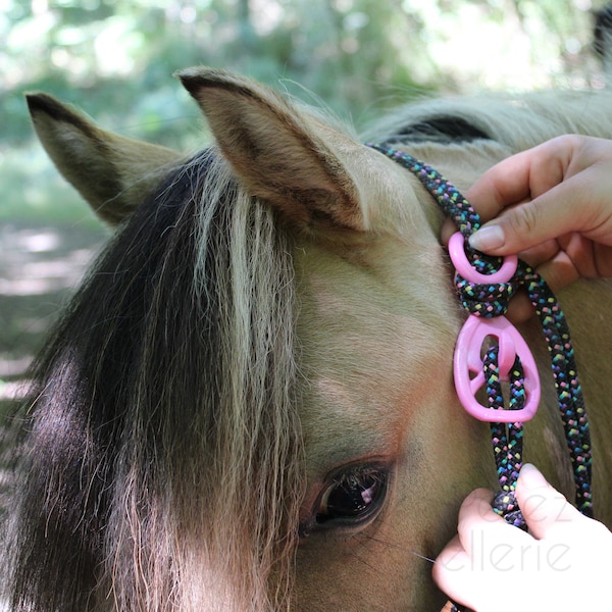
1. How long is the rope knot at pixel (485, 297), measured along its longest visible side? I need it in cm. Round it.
3
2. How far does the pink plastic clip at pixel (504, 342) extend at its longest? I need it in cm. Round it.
9
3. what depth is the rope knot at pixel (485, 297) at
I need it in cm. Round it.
49
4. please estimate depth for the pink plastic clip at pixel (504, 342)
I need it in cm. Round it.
49
